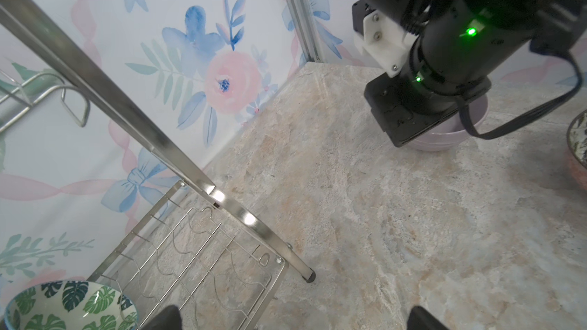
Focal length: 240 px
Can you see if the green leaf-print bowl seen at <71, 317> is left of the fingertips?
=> yes
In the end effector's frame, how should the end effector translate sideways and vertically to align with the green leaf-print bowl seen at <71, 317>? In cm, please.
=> left: 29.2 cm and down: 19.7 cm
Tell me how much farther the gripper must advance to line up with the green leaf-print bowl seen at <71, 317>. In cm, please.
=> 14.4 cm
